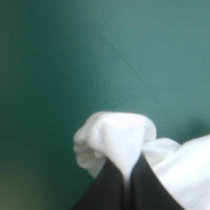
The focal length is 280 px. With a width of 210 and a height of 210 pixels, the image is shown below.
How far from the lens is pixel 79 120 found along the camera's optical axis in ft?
1.083

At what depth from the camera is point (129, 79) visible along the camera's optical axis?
1.088 feet

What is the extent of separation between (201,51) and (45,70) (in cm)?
18.5

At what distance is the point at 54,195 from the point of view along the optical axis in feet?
1.057

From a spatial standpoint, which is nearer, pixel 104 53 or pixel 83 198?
pixel 83 198

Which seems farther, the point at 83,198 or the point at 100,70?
the point at 100,70

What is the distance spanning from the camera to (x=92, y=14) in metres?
0.342

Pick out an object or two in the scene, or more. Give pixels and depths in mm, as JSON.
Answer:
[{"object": "teal-green cover", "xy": [31, 60], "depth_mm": 341}]

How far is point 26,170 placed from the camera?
1.075 ft

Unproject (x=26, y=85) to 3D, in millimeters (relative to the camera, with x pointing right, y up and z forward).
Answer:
(-91, 23, 338)

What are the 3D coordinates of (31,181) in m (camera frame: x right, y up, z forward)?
(-0.081, -0.085, 0.326)

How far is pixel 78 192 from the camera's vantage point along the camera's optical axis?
320 mm

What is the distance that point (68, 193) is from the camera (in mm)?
321

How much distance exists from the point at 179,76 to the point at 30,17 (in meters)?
0.191

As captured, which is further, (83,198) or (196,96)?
(196,96)

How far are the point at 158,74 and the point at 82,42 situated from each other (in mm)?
99

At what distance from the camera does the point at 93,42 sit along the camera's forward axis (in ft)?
1.112

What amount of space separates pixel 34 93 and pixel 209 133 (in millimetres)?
207
